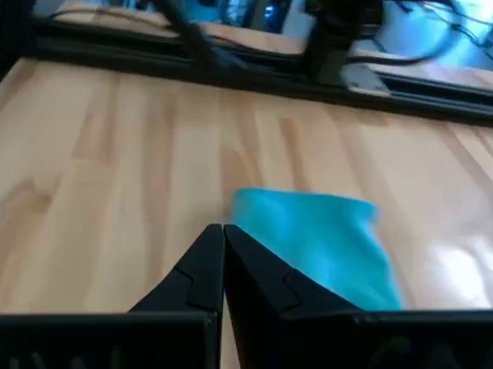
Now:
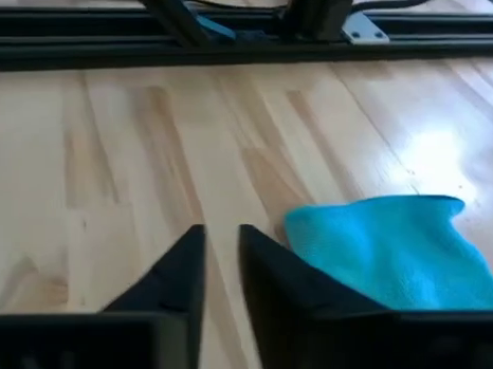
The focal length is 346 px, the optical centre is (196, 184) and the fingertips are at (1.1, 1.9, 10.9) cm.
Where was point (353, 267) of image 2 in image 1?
[268, 236]
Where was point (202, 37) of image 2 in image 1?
[215, 64]
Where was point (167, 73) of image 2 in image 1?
[185, 86]
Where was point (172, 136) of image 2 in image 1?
[169, 129]
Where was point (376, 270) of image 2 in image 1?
[287, 243]
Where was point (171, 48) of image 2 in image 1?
[191, 68]
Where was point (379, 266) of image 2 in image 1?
[291, 242]
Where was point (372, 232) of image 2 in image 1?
[298, 216]
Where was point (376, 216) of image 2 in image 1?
[305, 206]
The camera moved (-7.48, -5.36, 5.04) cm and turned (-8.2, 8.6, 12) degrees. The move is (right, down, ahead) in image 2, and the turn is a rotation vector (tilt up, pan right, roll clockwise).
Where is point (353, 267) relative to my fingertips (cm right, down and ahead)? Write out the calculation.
In image 1: (268, 236)
Lens distortion: small
With the camera's turn undone = (268, 236) rotated by (8.2, -8.6, -12) degrees = (219, 176)
Shift in x = 219 − 353 = -134 px
Pixels from centre = 219 − 196 = 23 px
Depth = (focal length × move right − pixels from centre × move ahead) ÷ shift = (346 × (-7.48) − 23 × 5.04) ÷ (-134) = (-2588.08 − 115.92) ÷ (-134) = -2704 ÷ (-134) = 20.2 cm
Right of the camera = (x − centre x) × depth ÷ focal length = (353 − 196) × 20.2 ÷ 346 = 9.2 cm
Down from the camera = (y − centre y) × depth ÷ focal length = (267 − 184) × 20.2 ÷ 346 = 4.8 cm
From the fingertips = (right, down, depth) − fingertips = (9.2, 4.8, 20.2) − (1.1, 1.9, 10.9) = (8.1, 2.9, 9.3) cm
Between the fingers? no
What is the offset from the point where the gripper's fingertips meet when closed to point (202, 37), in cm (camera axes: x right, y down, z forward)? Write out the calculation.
In image 1: (215, 64)
Lens distortion: small
With the camera's turn undone = (215, 64) rotated by (8.2, -8.6, -12) degrees = (130, 8)
Shift in x = 130 − 202 = -72 px
Pixels from centre = 130 − 196 = -66 px
Depth = (focal length × move right − pixels from centre × move ahead) ÷ shift = (346 × (-7.48) − (-66) × 5.04) ÷ (-72) = (-2588.08 − (-332.64)) ÷ (-72) = -2255.44 ÷ (-72) = 31.3 cm
Right of the camera ≈ 0.6 cm
Down from the camera ≈ -13.5 cm
From the fingertips = (right, down, depth) − fingertips = (0.6, -13.5, 31.3) − (1.1, 1.9, 10.9) = (-0.5, -15.4, 20.4) cm
Between the fingers? no
